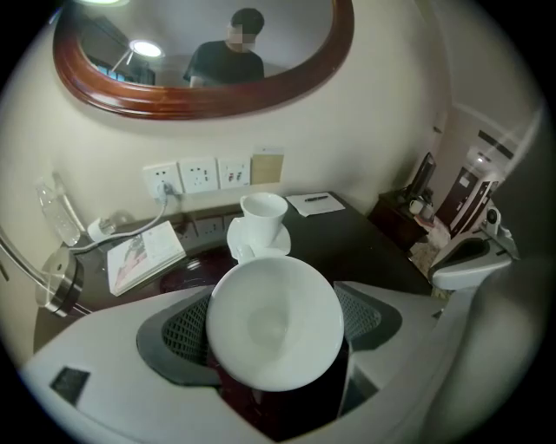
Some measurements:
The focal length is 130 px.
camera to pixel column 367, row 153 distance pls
The depth is 537 mm.
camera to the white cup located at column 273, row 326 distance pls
The depth is 102 mm.
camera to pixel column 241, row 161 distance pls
The depth is 332 mm.
